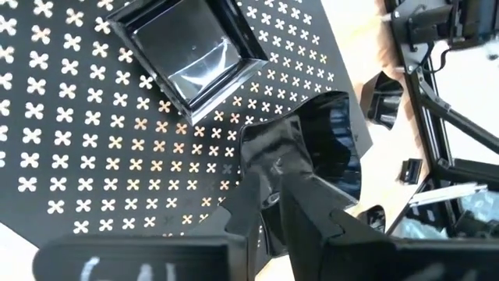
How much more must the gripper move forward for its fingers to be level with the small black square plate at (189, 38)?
0.047 metres
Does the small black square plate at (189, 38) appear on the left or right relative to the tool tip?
left
